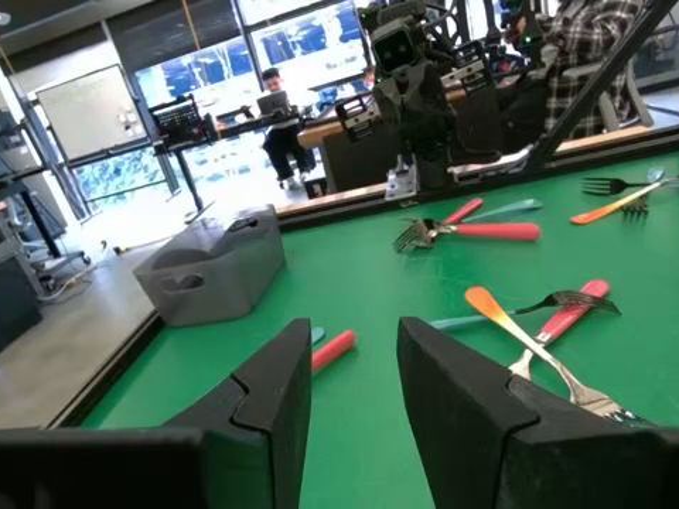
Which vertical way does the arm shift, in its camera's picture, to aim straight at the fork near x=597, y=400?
Go down.

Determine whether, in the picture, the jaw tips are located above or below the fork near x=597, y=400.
In the picture, the jaw tips are above the fork near x=597, y=400.

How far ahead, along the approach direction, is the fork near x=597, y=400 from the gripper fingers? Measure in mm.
I'd say 142mm.

